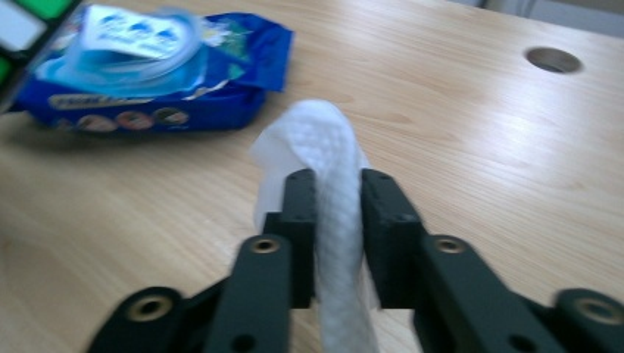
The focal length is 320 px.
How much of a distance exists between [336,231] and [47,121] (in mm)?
224

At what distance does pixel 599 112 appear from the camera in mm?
253

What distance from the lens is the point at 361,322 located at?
0.272 ft

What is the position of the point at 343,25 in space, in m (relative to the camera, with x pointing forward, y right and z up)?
(0.348, 0.036, 0.166)

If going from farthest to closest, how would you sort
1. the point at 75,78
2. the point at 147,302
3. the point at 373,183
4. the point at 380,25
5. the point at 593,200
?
the point at 380,25
the point at 75,78
the point at 593,200
the point at 373,183
the point at 147,302

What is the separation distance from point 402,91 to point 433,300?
233 millimetres

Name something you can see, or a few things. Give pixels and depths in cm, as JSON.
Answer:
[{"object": "wet wipe", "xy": [324, 138], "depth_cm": 10.1}, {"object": "packet", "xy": [158, 66], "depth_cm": 21.9}]

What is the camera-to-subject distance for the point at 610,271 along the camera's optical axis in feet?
0.549

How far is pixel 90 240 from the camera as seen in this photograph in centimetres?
17.8

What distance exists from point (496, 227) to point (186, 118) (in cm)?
20.5

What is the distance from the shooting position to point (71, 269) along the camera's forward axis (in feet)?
0.548

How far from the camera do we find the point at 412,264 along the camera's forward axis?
0.075 meters

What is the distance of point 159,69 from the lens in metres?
0.218

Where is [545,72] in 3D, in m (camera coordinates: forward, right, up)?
(0.291, 0.216, 0.096)

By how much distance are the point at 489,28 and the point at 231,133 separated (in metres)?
0.307

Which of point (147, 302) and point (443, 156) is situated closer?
point (147, 302)

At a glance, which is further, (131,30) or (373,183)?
(131,30)

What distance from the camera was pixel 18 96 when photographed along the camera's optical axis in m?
0.196
